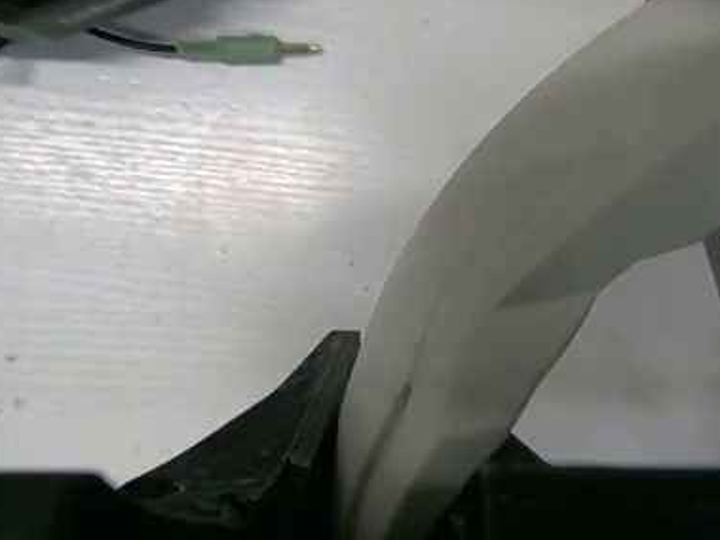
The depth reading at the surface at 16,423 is 0.264 metres.
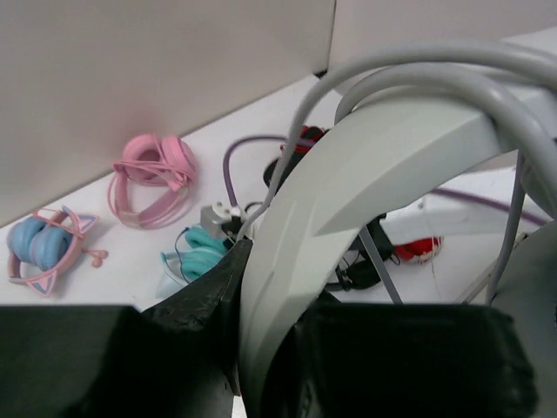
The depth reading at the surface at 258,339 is 0.076 metres.
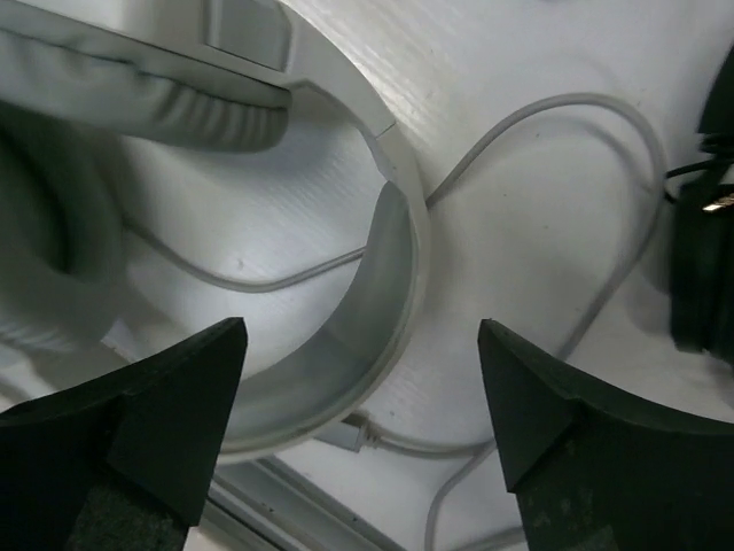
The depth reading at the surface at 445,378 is 0.218 metres.
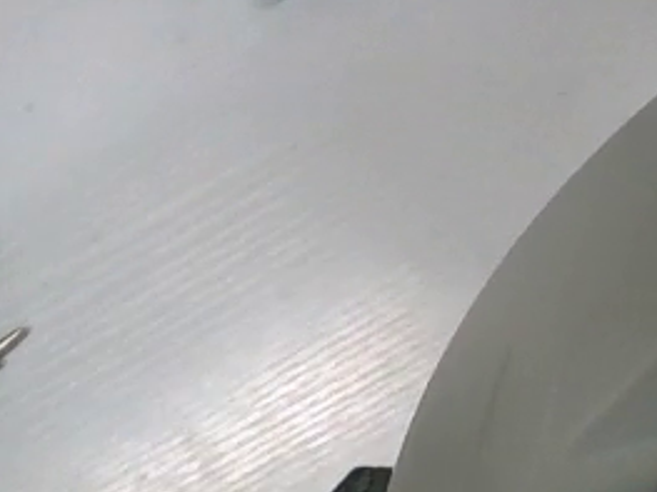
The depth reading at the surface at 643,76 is 0.310 metres.
